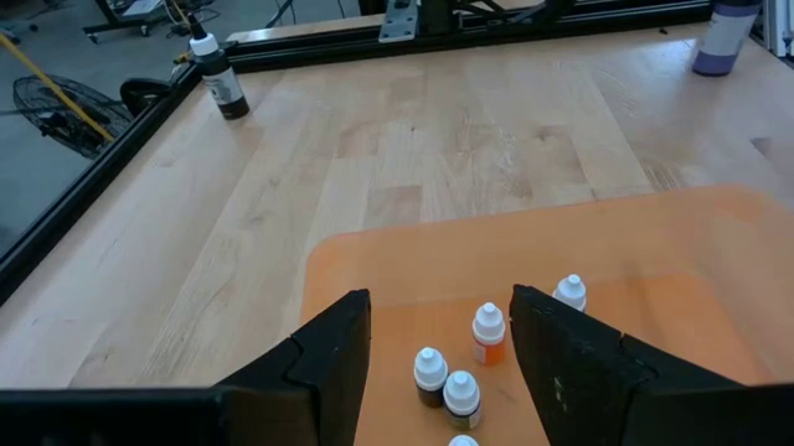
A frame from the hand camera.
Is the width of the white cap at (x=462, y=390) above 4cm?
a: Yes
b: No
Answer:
b
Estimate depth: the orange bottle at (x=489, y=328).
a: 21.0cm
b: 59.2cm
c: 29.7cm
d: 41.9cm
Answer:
a
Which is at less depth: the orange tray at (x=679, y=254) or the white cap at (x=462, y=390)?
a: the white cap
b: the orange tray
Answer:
a
